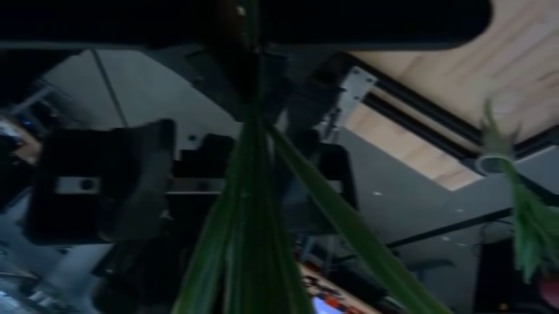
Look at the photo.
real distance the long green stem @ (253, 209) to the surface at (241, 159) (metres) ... 0.016
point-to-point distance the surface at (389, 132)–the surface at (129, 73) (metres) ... 2.684
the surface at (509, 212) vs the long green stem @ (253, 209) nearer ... long green stem @ (253, 209)
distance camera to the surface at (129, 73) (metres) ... 2.635
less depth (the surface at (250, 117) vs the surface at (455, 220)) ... surface at (250, 117)
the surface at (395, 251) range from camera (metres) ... 2.911
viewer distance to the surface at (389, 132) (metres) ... 0.628
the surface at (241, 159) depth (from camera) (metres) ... 0.090
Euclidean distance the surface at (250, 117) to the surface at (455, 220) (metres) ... 2.435
